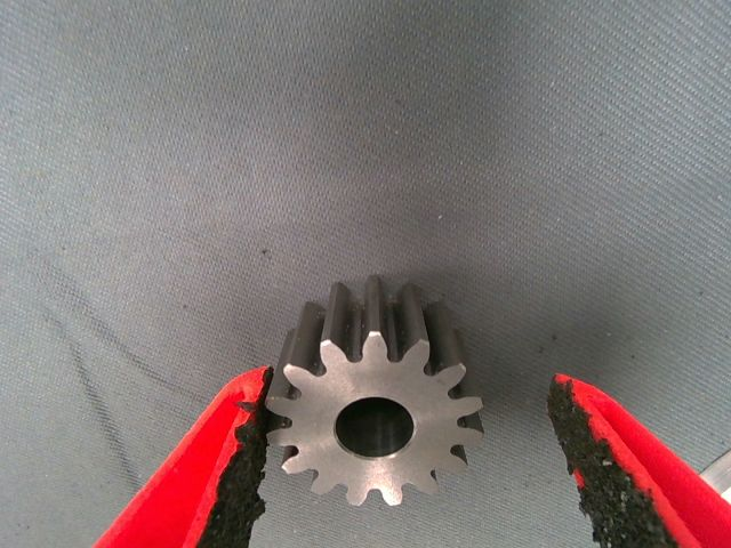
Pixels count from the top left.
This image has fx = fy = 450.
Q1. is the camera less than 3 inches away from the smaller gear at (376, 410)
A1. No

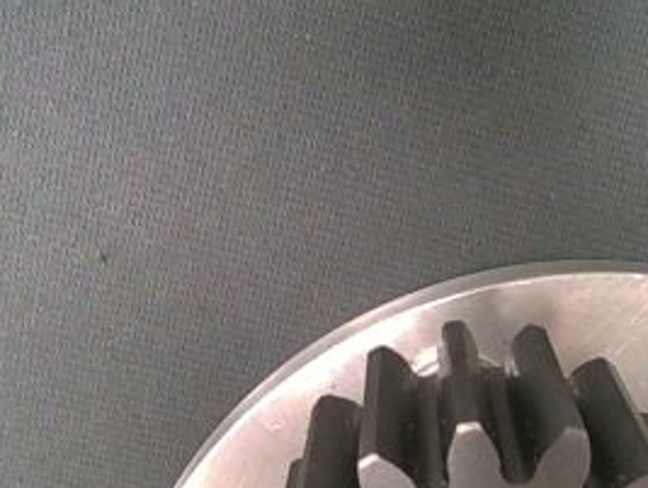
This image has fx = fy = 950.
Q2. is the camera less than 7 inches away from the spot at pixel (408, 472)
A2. Yes

